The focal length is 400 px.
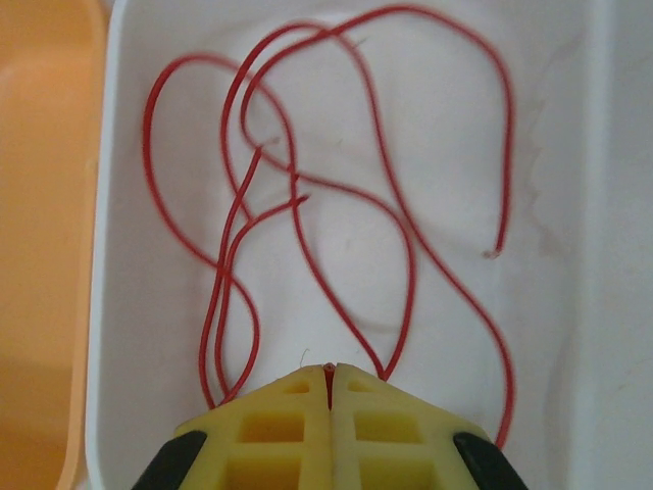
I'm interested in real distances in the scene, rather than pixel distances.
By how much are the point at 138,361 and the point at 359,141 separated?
0.135 metres

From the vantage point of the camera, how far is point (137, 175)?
0.159 meters

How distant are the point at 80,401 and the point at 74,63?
18.7cm

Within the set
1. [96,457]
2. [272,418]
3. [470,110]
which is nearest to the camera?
[272,418]

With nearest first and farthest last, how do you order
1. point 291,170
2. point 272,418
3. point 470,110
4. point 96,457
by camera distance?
1. point 272,418
2. point 96,457
3. point 470,110
4. point 291,170

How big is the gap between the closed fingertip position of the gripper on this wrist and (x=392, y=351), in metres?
0.092

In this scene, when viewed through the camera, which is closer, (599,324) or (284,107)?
(599,324)

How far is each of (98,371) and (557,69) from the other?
0.716 ft

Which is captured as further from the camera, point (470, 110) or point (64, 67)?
point (64, 67)

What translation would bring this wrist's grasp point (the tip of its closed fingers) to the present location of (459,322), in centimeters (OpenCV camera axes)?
(5.7, -0.1, 7.8)

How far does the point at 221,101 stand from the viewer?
0.197 metres

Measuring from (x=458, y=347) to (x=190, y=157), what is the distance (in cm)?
14.8

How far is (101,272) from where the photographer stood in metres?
0.147

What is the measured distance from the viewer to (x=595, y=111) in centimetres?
16.2

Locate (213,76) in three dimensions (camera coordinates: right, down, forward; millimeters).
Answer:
(-53, -81, 191)

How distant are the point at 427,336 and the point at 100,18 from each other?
18.3 centimetres

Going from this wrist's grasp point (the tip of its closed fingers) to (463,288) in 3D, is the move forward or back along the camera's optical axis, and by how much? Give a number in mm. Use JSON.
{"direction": "forward", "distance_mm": 77}

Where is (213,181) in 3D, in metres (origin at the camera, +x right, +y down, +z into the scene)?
(-0.055, -0.032, 0.198)

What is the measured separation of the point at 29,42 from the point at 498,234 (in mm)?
264

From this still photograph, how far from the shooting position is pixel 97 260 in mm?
148

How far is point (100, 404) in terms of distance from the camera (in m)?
0.148

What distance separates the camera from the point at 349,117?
187 millimetres

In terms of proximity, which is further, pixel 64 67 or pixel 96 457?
pixel 64 67

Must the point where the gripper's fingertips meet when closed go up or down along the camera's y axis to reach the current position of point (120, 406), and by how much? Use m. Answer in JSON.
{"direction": "down", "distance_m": 0.030}

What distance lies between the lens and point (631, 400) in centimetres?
15.7

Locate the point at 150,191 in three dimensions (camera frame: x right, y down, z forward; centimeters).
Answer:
(-7.2, -2.2, 16.6)

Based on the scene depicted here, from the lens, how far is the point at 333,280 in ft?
0.616
